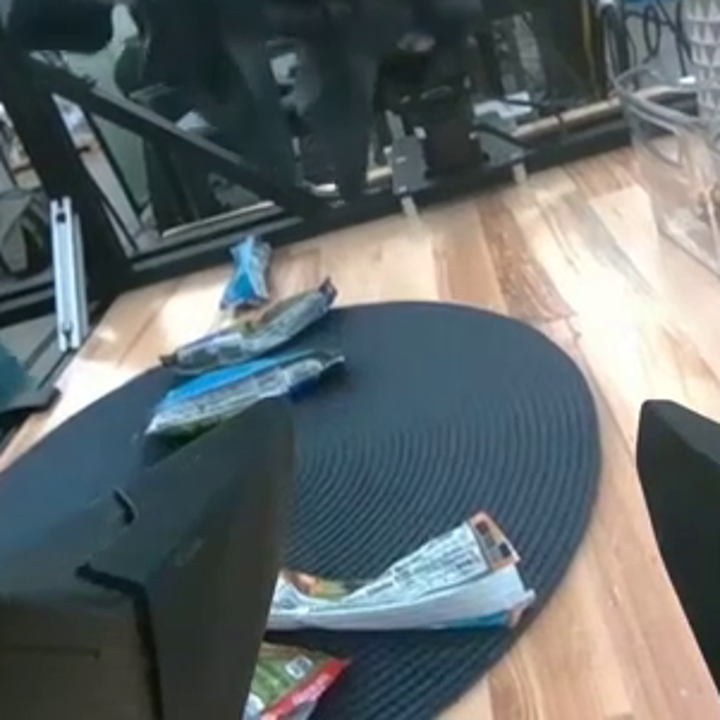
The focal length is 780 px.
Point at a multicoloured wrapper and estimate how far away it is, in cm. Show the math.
Location: (230, 388)
Endpoints: (148, 424), (333, 351)
Span in pixels = sqrt((333 - 148)**2 + (424 - 351)**2) = 199 px
Actual span ~ 12.2 cm
Distance = focal length * actual span / span in pixels = 780 * 12.2 / 199 = 47.8 cm
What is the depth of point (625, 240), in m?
0.55
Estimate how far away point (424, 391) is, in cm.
44.6
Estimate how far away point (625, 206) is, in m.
0.60
